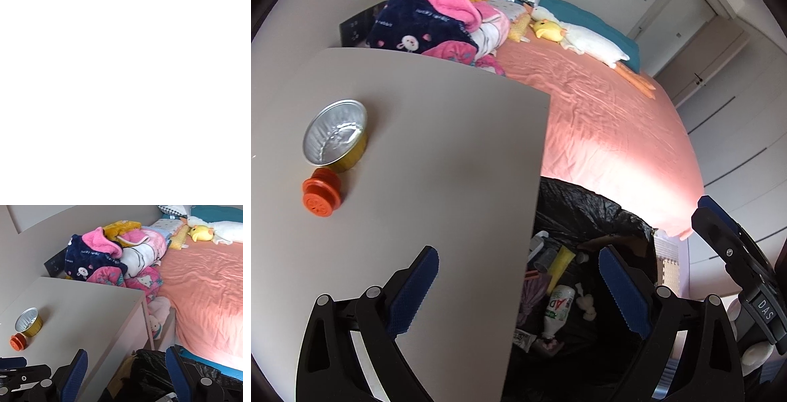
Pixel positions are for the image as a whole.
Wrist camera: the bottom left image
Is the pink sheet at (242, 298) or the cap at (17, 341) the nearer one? It looks like the cap is nearer.
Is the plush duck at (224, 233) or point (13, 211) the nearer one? It looks like point (13, 211) is nearer.
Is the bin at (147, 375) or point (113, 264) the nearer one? It looks like the bin at (147, 375) is nearer.
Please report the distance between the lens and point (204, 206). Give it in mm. Approximately 1397 mm.
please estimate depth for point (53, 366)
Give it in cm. About 27.6 cm from the camera.
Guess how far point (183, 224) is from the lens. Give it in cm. Around 130.2 cm.
